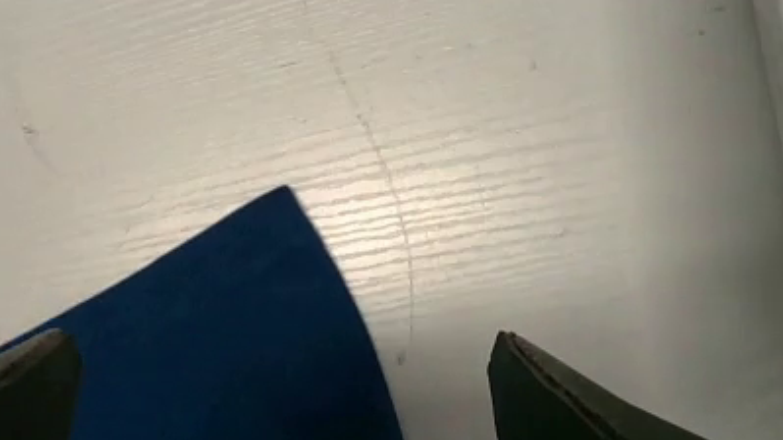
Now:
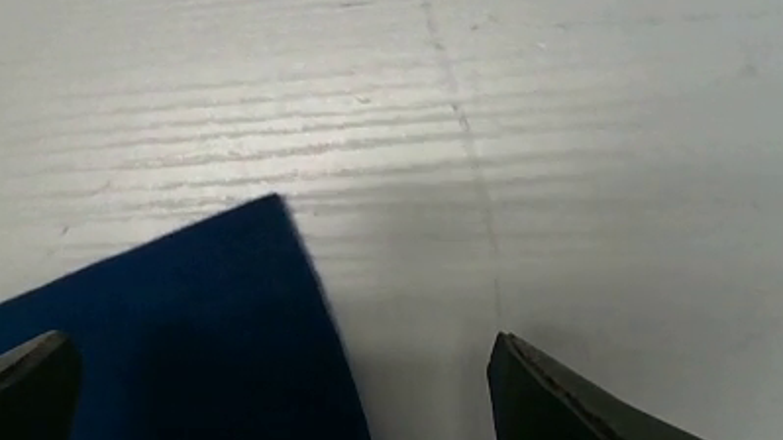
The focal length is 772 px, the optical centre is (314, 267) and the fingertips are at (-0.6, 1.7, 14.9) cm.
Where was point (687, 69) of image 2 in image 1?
[495, 72]
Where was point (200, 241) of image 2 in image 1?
[231, 228]
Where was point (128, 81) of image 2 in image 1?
[158, 133]
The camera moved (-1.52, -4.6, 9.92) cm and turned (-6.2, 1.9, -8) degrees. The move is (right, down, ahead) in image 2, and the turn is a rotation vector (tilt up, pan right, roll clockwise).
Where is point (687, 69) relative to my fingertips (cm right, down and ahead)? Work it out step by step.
In image 1: (495, 72)
Lens distortion: small
Without the rotation = (495, 72) rotated by (6.2, -1.9, 8) degrees = (505, 9)
Parallax in x = 505 - 687 = -182 px
Pixels from centre = 505 - 314 = 191 px
Depth = (focal length × move right - pixels from centre × move ahead) / parallax = (772 × (-1.52) - 191 × 9.92) / (-182) = (-1173.44 - 1894.72) / (-182) = -3068.16 / (-182) = 16.9 cm
Right of the camera = (x - centre x) × depth / focal length = (687 - 314) × 16.9 / 772 = 8.2 cm
Down from the camera = (y - centre y) × depth / focal length = (69 - 267) × 16.9 / 772 = -4.3 cm
Offset = (right, down, depth) - fingertips = (8.2, -4.3, 16.9) - (-0.6, 1.7, 14.9) = (8.8, -6.0, 2.0) cm
Between the fingers? no
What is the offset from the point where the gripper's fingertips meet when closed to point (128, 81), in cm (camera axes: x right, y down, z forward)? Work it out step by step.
In image 1: (158, 133)
Lens distortion: small
Without the rotation = (158, 133) rotated by (6.2, -1.9, 8) degrees = (154, 21)
Parallax in y = 21 - 81 = -60 px
Pixels from centre = 21 - 267 = -246 px
Depth = (focal length × move down - pixels from centre × move ahead) / parallax = (772 × (-4.6) - (-246) × 9.92) / (-60) = (-3551.2 - (-2440.32)) / (-60) = -1110.88 / (-60) = 18.5 cm
Right of the camera = (x - centre x) × depth / focal length = (128 - 314) × 18.5 / 772 = -4.5 cm
Down from the camera = (y - centre y) × depth / focal length = (81 - 267) × 18.5 / 772 = -4.5 cm
Offset = (right, down, depth) - fingertips = (-4.5, -4.5, 18.5) - (-0.6, 1.7, 14.9) = (-3.9, -6.2, 3.6) cm
Between the fingers? no
